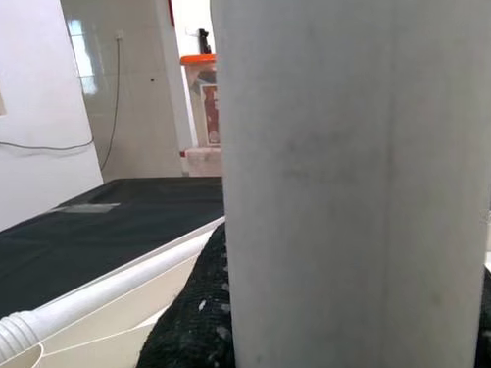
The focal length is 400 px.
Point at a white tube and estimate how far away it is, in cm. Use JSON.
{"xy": [362, 80], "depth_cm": 5.2}
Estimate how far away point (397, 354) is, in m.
0.057
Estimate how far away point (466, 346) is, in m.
0.061
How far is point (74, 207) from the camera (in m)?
0.778
